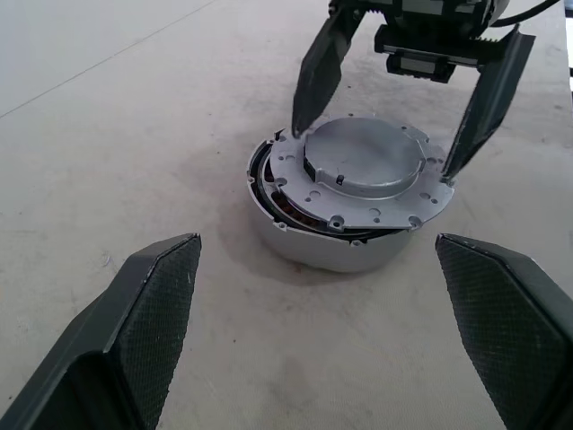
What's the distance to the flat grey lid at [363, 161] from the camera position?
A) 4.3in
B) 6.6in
B
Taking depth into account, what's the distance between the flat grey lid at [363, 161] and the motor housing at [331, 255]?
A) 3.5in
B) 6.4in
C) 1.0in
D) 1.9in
D
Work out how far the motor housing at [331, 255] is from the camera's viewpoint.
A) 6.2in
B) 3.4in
A
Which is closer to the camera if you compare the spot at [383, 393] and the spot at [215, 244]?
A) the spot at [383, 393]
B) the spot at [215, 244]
A
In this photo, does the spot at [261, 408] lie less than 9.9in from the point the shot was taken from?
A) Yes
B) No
A
